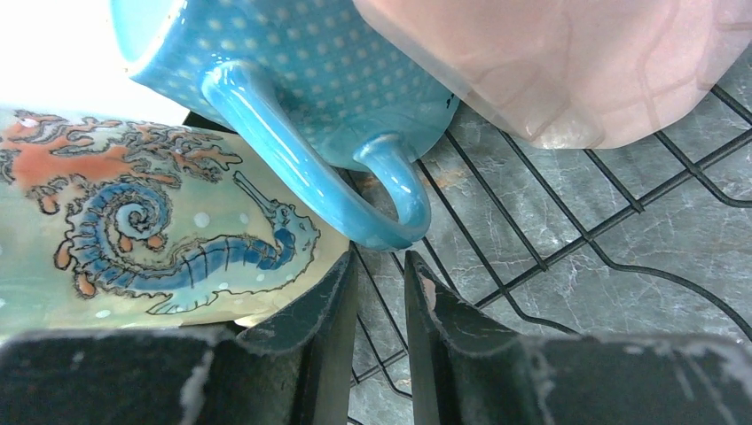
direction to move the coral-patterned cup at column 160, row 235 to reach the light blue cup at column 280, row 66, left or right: right
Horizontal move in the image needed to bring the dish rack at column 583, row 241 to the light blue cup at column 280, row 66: left.
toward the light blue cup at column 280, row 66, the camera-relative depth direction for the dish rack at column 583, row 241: closer
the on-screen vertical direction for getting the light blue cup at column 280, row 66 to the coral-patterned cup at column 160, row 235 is down
